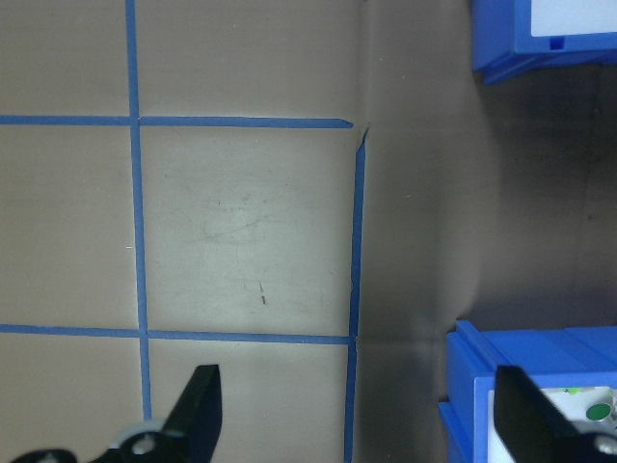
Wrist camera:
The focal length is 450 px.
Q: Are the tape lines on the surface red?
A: No, the tape lines are blue.
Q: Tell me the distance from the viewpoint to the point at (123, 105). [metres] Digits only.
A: 0.471
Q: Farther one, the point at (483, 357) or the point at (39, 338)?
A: point at (39, 338)
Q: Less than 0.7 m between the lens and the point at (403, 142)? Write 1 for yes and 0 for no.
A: 1
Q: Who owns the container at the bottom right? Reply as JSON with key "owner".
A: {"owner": "can't tell from the photo"}
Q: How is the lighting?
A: Dim and uneven, with soft shadows
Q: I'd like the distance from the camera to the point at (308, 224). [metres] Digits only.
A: 0.482
